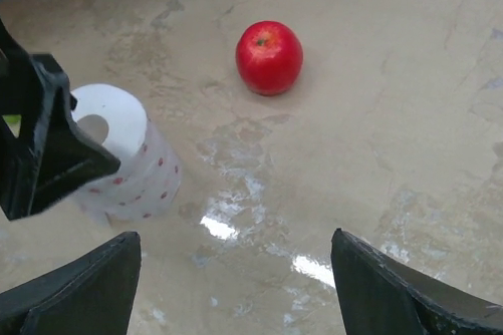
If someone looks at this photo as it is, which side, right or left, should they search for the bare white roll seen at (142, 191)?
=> left
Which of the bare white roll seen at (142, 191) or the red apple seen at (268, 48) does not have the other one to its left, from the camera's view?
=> the bare white roll
